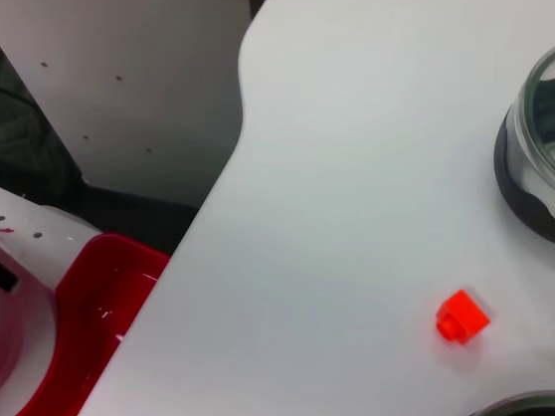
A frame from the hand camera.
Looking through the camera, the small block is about 213 mm away.
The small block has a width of 18 mm.
